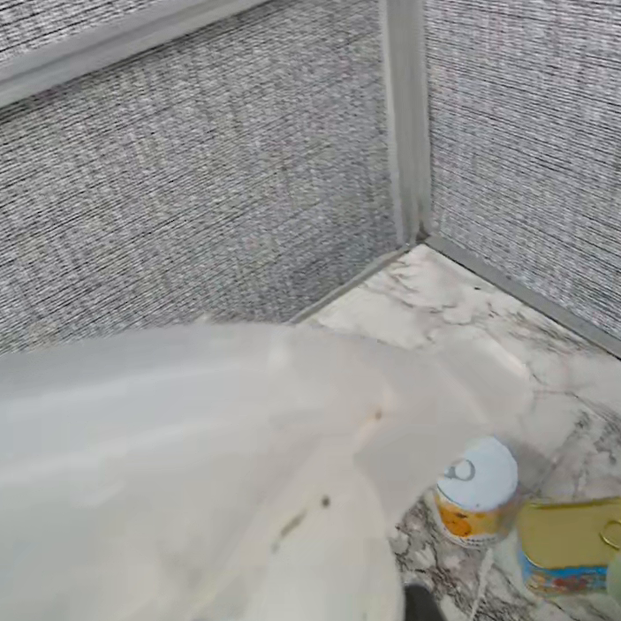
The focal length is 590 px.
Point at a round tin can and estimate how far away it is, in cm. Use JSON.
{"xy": [474, 489], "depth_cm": 51.2}
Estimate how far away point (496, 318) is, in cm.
74.4
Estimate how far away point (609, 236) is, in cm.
64.9
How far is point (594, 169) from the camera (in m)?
0.63
